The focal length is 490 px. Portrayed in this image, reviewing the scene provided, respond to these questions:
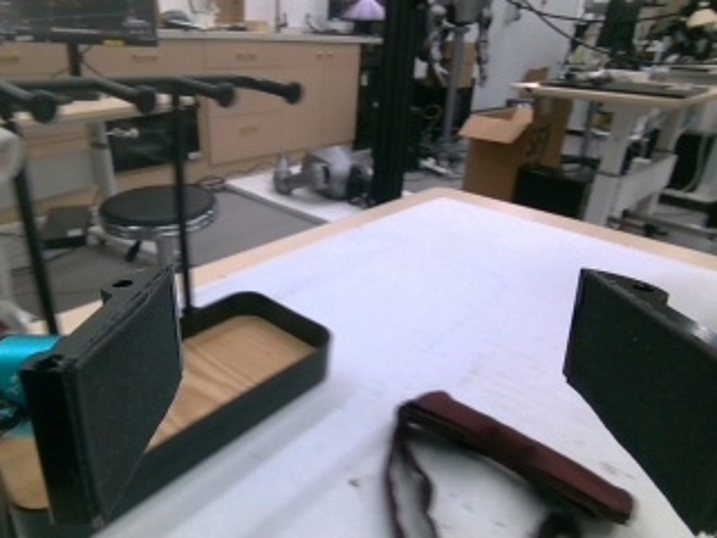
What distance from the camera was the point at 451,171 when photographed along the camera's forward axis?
338.1 centimetres

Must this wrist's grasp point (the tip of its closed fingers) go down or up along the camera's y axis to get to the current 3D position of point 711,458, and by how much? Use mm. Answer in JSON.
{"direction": "down", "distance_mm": 18}

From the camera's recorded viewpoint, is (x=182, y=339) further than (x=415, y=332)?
No

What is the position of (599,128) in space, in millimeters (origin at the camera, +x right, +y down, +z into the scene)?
(2012, -1175, 4206)

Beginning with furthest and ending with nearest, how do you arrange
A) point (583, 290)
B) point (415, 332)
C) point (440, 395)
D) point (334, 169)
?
point (334, 169)
point (415, 332)
point (440, 395)
point (583, 290)

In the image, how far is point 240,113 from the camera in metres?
2.904

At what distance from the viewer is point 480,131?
222.3cm

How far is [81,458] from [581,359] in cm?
9.2

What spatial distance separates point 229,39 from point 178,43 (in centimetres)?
32.1

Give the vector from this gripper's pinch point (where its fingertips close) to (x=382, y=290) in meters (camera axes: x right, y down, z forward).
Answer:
(0.019, 0.013, 0.344)

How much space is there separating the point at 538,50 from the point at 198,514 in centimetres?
507.2

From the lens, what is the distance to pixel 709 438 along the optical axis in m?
0.069

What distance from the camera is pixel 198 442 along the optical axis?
254 millimetres

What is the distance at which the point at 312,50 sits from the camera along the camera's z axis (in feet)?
10.154

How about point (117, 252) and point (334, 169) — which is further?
point (334, 169)

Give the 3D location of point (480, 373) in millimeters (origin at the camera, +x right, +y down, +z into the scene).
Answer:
(87, 75, 355)

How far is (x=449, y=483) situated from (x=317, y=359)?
108mm

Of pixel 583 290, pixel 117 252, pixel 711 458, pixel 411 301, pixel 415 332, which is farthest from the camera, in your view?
pixel 117 252

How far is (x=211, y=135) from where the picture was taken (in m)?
2.821

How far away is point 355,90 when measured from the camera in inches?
139.18

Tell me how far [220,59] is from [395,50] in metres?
1.504

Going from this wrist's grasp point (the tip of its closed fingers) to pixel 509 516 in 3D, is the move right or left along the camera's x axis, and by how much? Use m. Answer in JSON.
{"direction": "right", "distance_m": 0.074}

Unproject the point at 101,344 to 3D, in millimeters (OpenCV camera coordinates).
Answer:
(-36, 11, 66)

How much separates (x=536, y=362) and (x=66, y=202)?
2491 millimetres

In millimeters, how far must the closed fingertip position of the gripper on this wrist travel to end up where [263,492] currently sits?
181

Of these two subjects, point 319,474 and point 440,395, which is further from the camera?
point 440,395

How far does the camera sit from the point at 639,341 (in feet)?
0.274
